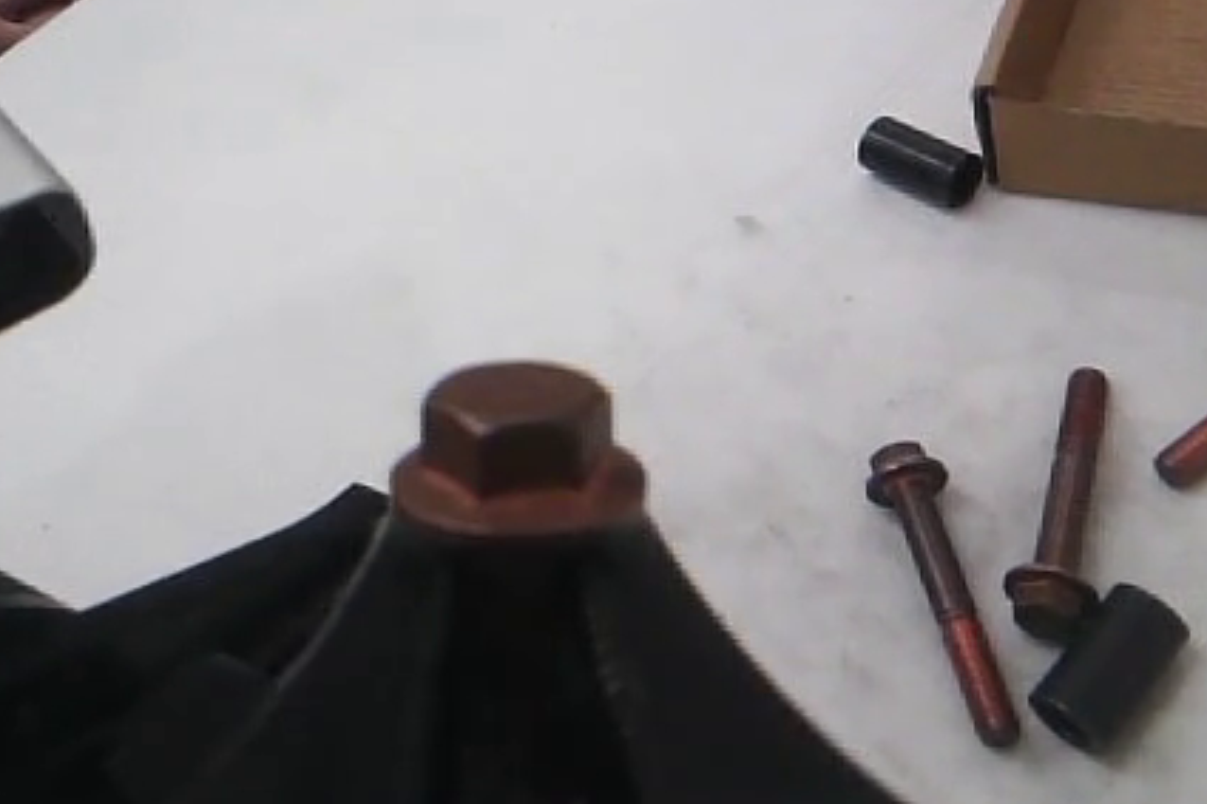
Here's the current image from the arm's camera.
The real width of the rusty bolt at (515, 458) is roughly 1.7 cm.
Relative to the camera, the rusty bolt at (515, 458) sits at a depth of 10.7 cm.
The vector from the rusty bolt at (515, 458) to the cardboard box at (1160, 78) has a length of 37.6 cm.
